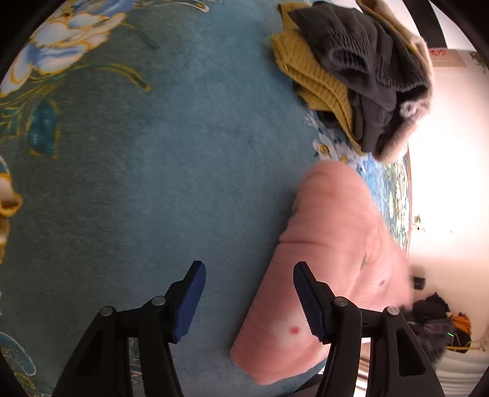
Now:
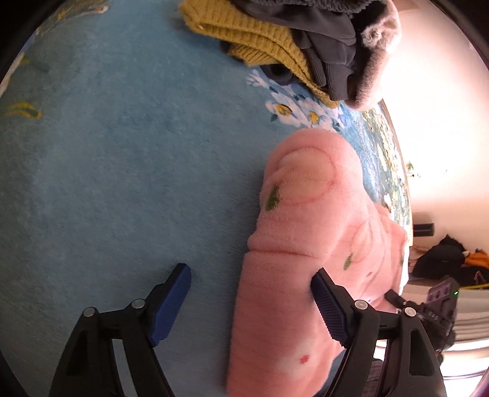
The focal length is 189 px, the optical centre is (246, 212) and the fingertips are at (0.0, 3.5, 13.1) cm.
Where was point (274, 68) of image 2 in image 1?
[326, 115]
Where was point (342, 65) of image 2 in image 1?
[378, 126]
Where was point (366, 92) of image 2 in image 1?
[390, 151]
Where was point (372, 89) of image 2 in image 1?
[395, 150]
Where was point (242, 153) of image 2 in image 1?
[290, 177]
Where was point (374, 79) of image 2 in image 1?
[399, 142]
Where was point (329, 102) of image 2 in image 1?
[359, 151]
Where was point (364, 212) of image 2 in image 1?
[370, 238]
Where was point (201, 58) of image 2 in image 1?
[278, 92]
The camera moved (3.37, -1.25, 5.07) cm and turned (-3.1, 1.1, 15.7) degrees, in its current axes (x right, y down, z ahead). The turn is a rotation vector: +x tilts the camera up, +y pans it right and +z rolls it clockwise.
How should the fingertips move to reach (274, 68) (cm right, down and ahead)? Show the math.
Match in image 1: (326, 115)
Lens distortion: too large to triangulate
Depth ≈ 17.4 cm
Right of the camera ≈ 3.4 cm
Down from the camera ≈ -17.0 cm
From the fingertips = (right, down, depth) − fingertips = (3.4, -17.0, 17.4) − (0.0, 3.5, 13.1) = (3.4, -20.5, 4.3) cm
Between the fingers? no
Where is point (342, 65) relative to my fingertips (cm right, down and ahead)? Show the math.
Match in image 1: (378, 126)
Lens distortion: too large to triangulate
Depth ≈ 15.0 cm
Right of the camera ≈ 11.4 cm
Down from the camera ≈ -17.5 cm
From the fingertips = (right, down, depth) − fingertips = (11.4, -17.5, 15.0) − (0.0, 3.5, 13.1) = (11.4, -21.0, 1.9) cm
Between the fingers? no
